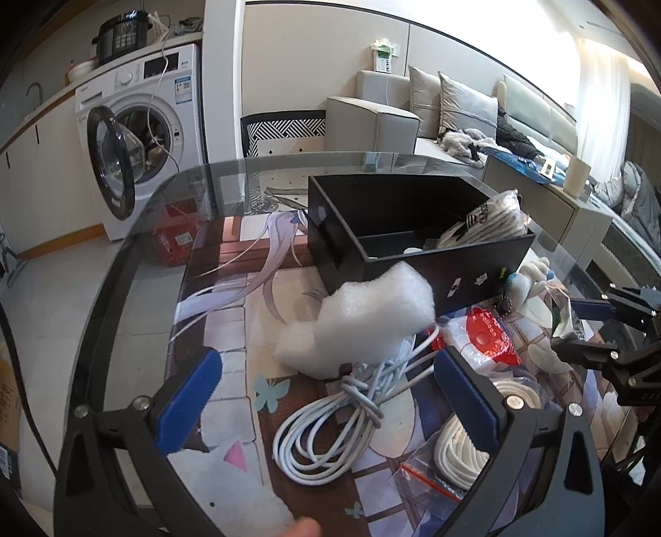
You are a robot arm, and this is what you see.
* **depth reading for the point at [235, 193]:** 34.6 centimeters
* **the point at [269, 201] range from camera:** 32.6 centimeters
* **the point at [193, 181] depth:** 39.2 centimeters
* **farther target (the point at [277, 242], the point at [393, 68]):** the point at [393, 68]
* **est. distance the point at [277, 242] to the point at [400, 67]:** 166.9 centimeters
